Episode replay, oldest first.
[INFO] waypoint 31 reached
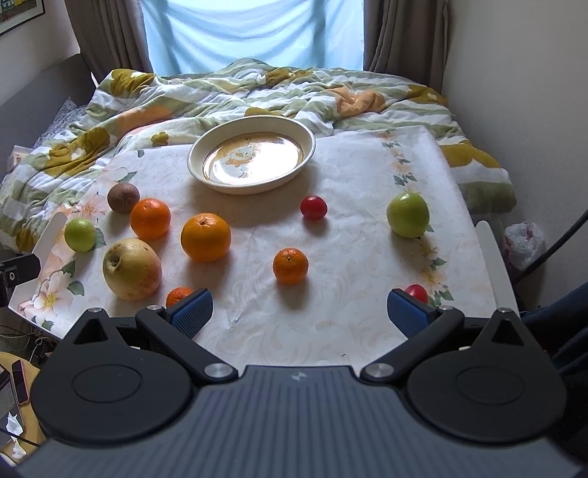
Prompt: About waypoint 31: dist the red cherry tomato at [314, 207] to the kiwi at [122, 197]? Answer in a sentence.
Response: Measured point to point, the red cherry tomato at [314, 207] and the kiwi at [122, 197] are 276 millimetres apart.

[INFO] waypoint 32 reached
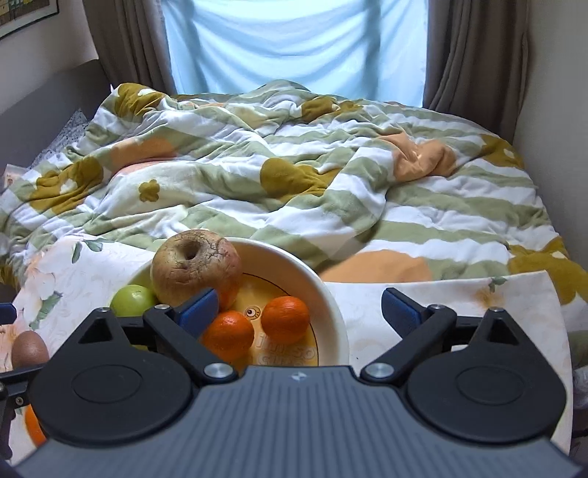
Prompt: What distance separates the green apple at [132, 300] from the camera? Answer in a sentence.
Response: Measured from the camera, the green apple at [132, 300] is 170 millimetres away.

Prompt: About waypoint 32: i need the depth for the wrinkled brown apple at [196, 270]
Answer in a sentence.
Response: Looking through the camera, the wrinkled brown apple at [196, 270] is about 174 millimetres away.

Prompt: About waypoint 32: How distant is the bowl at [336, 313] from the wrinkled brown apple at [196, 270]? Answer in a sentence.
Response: Between the wrinkled brown apple at [196, 270] and the bowl at [336, 313], the distance is 99 millimetres.

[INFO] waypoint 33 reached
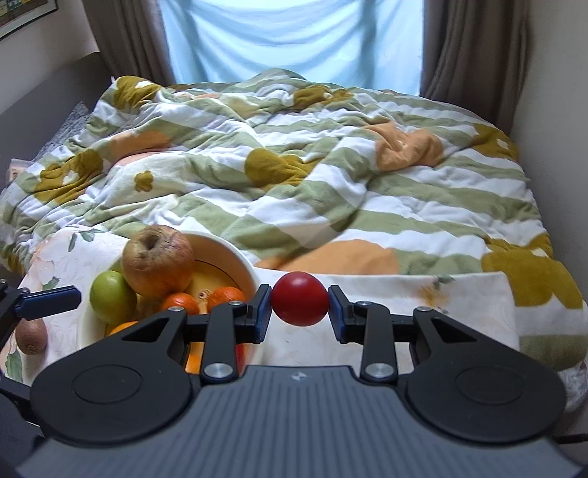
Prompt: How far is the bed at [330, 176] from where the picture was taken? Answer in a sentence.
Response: The bed at [330, 176] has a depth from the camera of 547 millimetres.

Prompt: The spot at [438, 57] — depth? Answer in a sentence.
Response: The distance from the camera to the spot at [438, 57] comes out to 866 millimetres.

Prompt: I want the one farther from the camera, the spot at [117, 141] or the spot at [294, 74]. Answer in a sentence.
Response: Looking at the spot at [117, 141] and the spot at [294, 74], the one further back is the spot at [294, 74].

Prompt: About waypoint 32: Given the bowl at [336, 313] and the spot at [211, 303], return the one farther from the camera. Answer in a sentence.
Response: From the camera's viewpoint, the farther of the bowl at [336, 313] and the spot at [211, 303] is the bowl at [336, 313].

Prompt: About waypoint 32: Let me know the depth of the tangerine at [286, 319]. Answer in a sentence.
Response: Measured from the camera, the tangerine at [286, 319] is 178 millimetres away.

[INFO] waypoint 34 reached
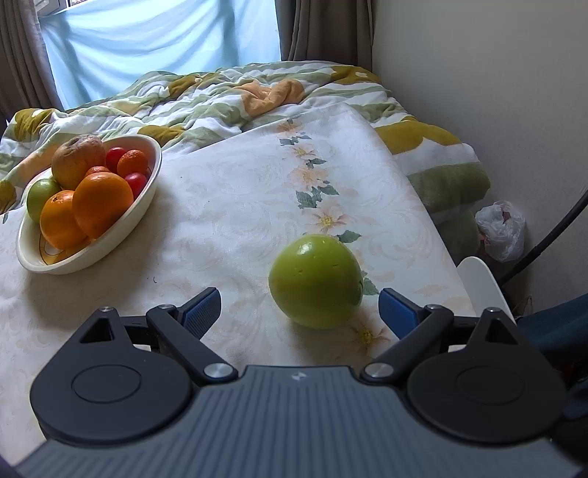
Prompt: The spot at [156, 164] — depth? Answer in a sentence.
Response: Along the camera's viewing axis, the spot at [156, 164] is 227 millimetres out.

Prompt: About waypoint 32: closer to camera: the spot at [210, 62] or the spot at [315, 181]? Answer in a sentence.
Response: Between the spot at [210, 62] and the spot at [315, 181], the lens is nearest to the spot at [315, 181].

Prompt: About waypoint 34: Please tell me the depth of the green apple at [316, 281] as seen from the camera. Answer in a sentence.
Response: The green apple at [316, 281] appears at a camera distance of 131 millimetres.

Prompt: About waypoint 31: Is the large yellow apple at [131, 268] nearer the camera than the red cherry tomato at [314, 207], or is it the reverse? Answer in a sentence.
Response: Between the large yellow apple at [131, 268] and the red cherry tomato at [314, 207], the lens is nearest to the large yellow apple.

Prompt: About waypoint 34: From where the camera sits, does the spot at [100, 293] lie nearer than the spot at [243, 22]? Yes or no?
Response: Yes

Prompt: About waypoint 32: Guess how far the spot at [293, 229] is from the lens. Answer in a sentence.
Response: The spot at [293, 229] is at a depth of 455 millimetres.

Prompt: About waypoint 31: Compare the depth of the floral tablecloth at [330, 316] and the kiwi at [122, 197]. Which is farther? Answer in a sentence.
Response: For the floral tablecloth at [330, 316] versus the kiwi at [122, 197], the deeper object is the kiwi.

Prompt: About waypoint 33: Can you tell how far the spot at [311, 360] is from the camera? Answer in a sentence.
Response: The range from the camera to the spot at [311, 360] is 206 millimetres.

